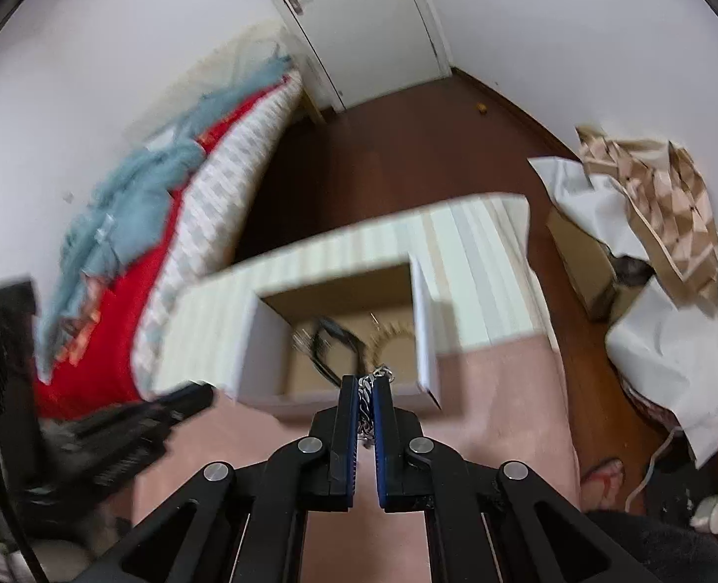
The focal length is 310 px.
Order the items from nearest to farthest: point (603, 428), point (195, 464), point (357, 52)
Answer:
point (195, 464), point (603, 428), point (357, 52)

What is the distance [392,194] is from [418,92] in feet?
3.917

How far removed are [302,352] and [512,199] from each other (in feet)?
1.151

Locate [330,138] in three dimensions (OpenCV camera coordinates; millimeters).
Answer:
(-181, -965, 1745)

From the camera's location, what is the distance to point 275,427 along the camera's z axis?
297 mm

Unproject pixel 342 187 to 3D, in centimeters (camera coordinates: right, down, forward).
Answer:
(-7.6, -47.7, 134.0)

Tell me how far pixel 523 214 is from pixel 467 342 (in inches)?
9.12

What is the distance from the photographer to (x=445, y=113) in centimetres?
143.5

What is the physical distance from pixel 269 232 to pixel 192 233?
75.0cm

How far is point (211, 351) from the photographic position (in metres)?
0.404

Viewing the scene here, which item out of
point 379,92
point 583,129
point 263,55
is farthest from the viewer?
point 379,92

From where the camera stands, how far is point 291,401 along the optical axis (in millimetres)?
231

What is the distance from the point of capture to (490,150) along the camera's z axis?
3.661 feet

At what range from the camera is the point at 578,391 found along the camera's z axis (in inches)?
20.94

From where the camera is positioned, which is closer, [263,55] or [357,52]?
[263,55]

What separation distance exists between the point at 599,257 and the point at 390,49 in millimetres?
2009

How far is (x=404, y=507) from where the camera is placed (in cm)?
6.4

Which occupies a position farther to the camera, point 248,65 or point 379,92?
point 379,92

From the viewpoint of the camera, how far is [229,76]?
1565mm

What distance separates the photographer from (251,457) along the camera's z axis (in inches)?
11.21

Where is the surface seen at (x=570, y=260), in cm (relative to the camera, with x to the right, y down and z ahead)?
(50.7, -8.2, 60.4)

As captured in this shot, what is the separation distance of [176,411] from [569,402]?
2.354 ft

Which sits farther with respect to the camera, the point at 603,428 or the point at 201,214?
the point at 201,214
